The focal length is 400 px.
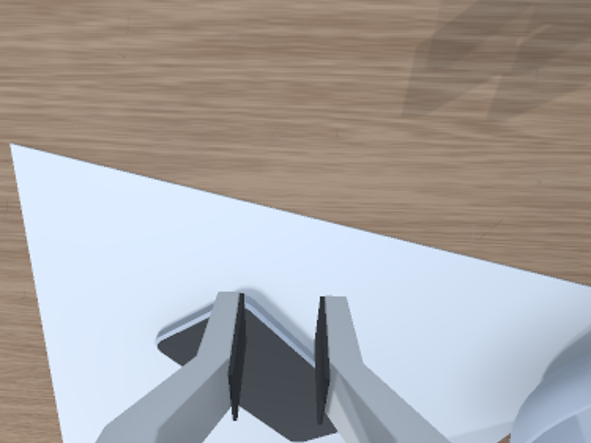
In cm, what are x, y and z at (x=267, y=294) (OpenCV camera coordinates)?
(-1.5, 3.8, 20.9)

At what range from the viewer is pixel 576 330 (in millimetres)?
220

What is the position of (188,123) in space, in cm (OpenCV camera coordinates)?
(-4.2, -3.7, 15.4)

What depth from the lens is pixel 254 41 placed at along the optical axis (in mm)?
137

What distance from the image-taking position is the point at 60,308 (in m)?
0.219

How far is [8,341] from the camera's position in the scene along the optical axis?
9.45 inches

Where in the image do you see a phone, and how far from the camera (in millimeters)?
(265, 371), 237 millimeters

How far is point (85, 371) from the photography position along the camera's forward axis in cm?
25.7

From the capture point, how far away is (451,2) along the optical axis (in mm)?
130

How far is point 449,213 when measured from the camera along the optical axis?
0.177 metres

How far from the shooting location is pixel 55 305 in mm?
218

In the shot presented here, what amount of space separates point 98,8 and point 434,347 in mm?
226
